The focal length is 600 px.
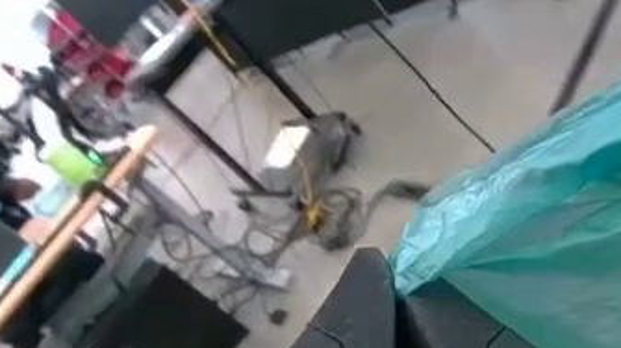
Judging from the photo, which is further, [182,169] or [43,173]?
[182,169]

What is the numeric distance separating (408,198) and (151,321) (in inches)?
43.78

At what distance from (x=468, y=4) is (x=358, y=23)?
0.768m

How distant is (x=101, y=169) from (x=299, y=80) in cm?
220.9

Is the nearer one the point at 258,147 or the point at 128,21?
the point at 128,21

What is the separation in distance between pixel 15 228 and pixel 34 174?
29.4 centimetres

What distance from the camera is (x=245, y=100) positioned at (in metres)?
3.952

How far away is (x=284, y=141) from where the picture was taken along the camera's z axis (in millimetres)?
3259

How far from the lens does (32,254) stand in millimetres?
2060

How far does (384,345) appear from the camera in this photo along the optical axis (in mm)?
68

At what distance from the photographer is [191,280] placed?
2.740m

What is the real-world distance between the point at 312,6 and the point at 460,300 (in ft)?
12.678

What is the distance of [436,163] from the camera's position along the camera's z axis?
2.449 meters

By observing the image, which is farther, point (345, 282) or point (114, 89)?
point (114, 89)

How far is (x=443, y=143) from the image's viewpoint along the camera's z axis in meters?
2.504

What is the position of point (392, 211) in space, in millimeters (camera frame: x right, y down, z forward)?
(332, 154, 2420)

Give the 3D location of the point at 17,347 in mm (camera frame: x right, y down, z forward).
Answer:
(-1105, 656, 2315)

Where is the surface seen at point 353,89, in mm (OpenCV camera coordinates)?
(254, -495, 3529)

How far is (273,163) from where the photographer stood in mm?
3188

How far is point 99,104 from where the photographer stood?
9.610 feet

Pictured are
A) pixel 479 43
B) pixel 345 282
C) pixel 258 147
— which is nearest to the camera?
pixel 345 282

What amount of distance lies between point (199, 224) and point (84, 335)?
0.638 meters

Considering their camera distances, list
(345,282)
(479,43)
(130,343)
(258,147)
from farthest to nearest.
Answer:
(258,147) → (479,43) → (130,343) → (345,282)
